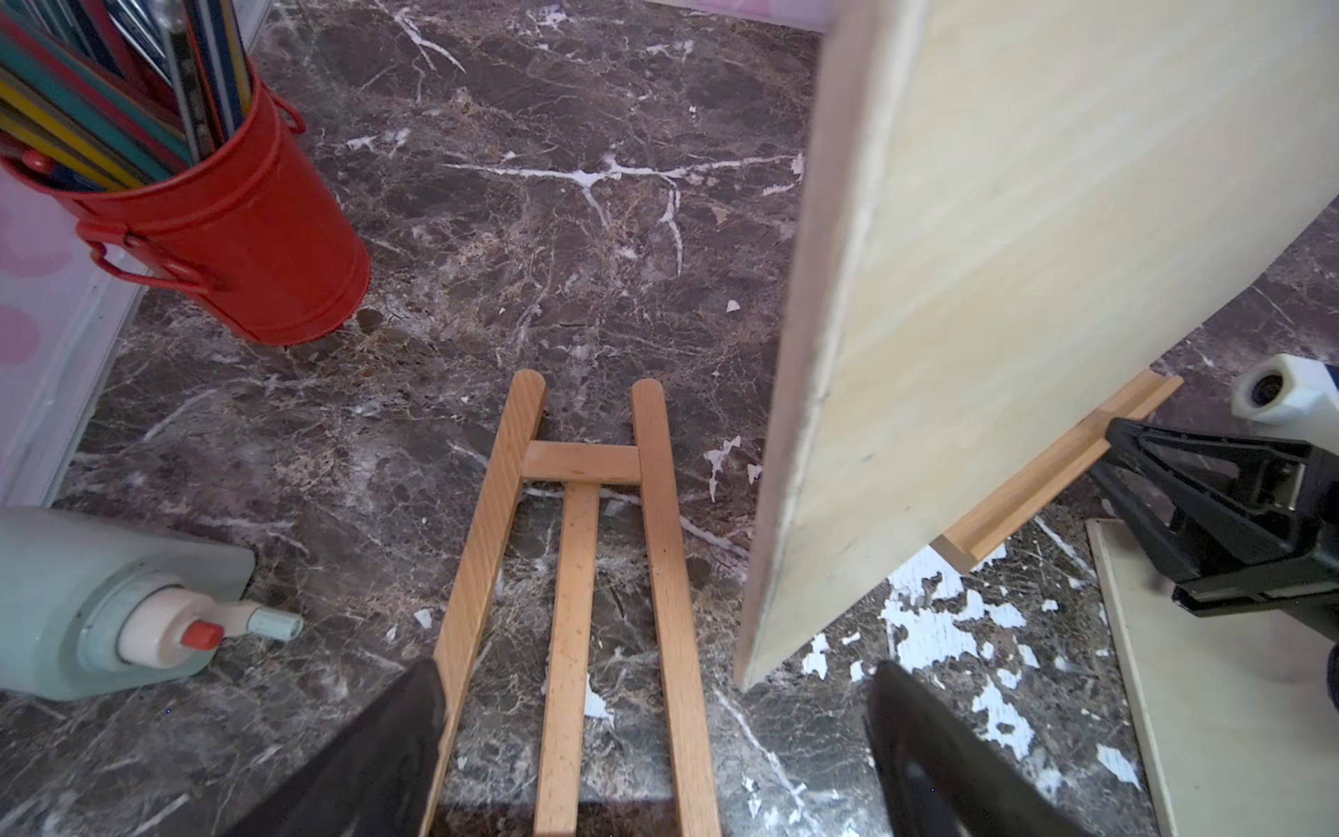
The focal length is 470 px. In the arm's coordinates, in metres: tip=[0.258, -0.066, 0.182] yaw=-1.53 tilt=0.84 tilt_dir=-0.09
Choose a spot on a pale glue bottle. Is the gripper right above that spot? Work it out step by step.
Pale glue bottle: pixel (109, 601)
Going straight down, the gripper lands at: (609, 635)
Offset right in the picture: about -0.185 m
Offset up in the picture: about 0.017 m
Picture right, in the arm's axes = (cos(yaw), sin(yaw)) = (cos(-1.53), sin(-1.53)) = (0.041, -0.999)
Picture up, in the arm's axes = (-sin(yaw), cos(yaw)) = (0.999, 0.041)
Move = offset right * picture right + offset up * picture up = -0.185 * (0.041, -0.999) + 0.017 * (0.999, 0.041) = (0.009, 0.186) m
New position = tip + move = (0.258, -0.066) + (0.009, 0.186) = (0.267, 0.120) m
Length of the move = sqrt(0.009^2 + 0.186^2) = 0.186 m
Lined up (within 0.02 m)? 0.186 >= 0.02, so no
